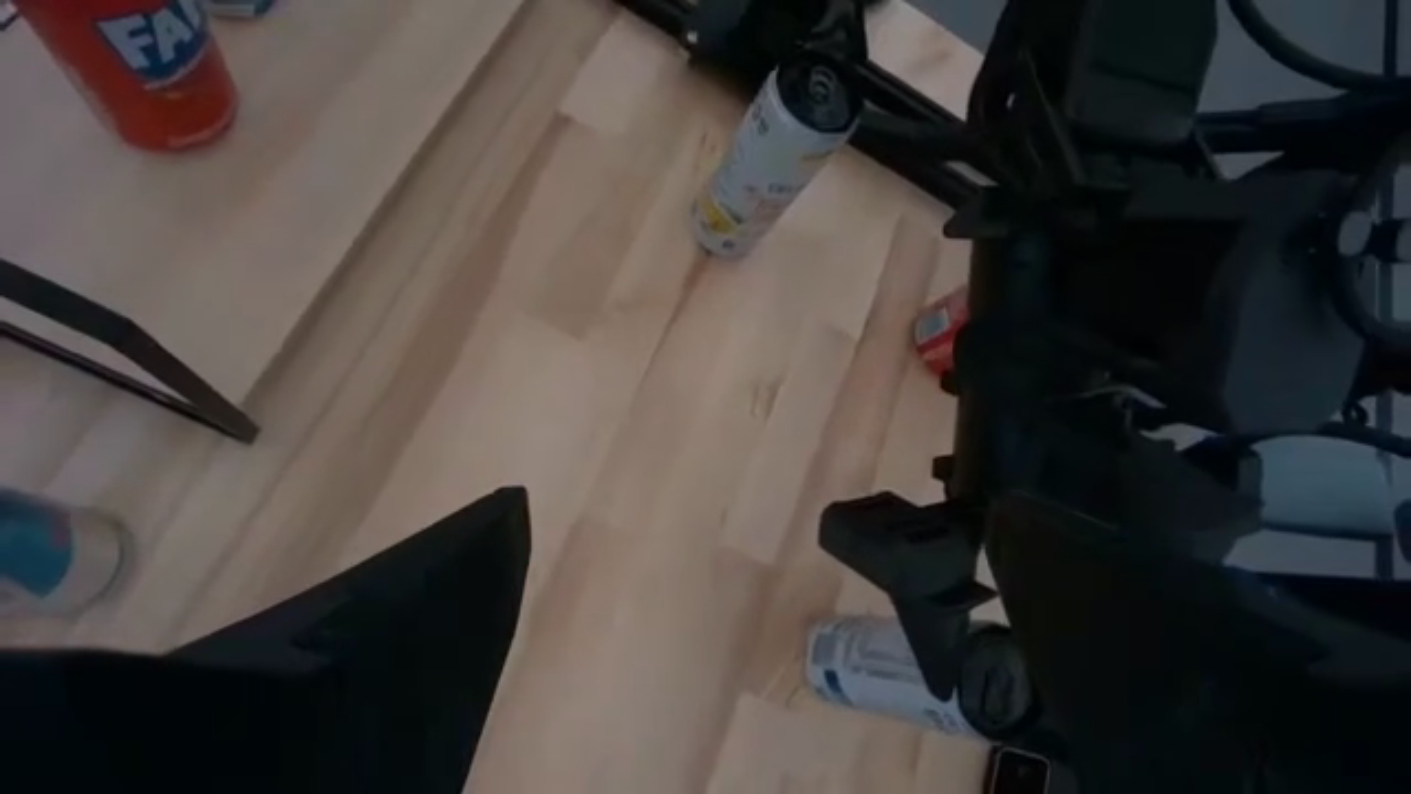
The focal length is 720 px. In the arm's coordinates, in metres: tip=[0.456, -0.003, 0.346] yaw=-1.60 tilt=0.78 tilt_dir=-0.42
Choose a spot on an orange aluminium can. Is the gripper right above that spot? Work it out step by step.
Orange aluminium can: at (135, 51)
Spot straight below the gripper: (522, 633)
Gap right in the picture: about -0.202 m
Gap up in the picture: about 0.233 m
Picture right, in the arm's axes = (cos(yaw), sin(yaw)) = (cos(-1.60), sin(-1.60)) = (-0.029, -1.000)
Picture up, in the arm's axes = (-sin(yaw), cos(yaw)) = (1.000, -0.029)
Move = gap right * picture right + gap up * picture up = -0.202 * (-0.029, -1.000) + 0.233 * (1.000, -0.029) = (0.239, 0.195) m
Goal = tip + move = (0.456, -0.003) + (0.239, 0.195) = (0.695, 0.192) m
Distance to move = sqrt(0.239^2 + 0.195^2) = 0.308 m
Lined up (within 0.02 m)? 0.308 >= 0.02, so no
